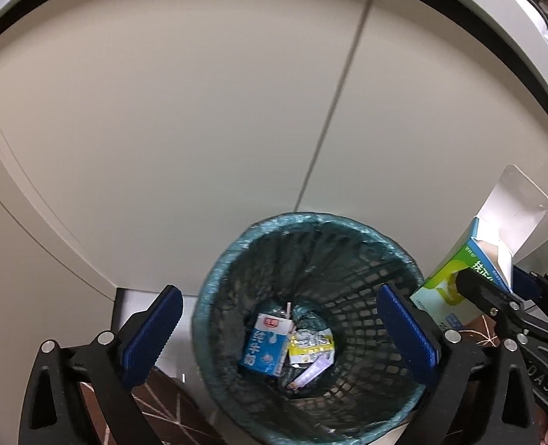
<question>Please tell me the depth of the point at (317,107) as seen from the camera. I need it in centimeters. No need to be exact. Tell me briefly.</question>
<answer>The distance between the lens and the point at (317,107) is 18cm.</answer>
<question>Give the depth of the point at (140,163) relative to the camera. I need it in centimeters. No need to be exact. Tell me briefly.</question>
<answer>The point at (140,163) has a depth from the camera of 22cm.</answer>
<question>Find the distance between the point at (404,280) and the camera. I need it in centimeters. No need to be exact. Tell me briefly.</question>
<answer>The estimated depth of the point at (404,280) from the camera is 28cm.</answer>
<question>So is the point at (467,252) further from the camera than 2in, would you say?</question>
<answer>Yes.</answer>
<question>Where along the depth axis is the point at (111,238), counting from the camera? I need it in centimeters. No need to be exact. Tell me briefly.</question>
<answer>The camera is separated from the point at (111,238) by 35cm.</answer>
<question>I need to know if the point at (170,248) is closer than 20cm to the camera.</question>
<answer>No.</answer>
